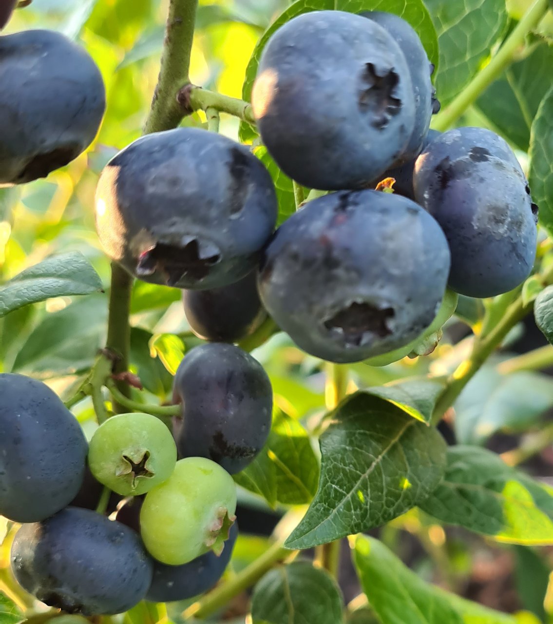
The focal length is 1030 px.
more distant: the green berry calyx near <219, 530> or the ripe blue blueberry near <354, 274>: The green berry calyx
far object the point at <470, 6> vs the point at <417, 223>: The point at <470, 6>
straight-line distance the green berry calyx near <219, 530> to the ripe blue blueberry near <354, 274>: 0.03 m
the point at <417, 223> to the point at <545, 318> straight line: 0.03 m
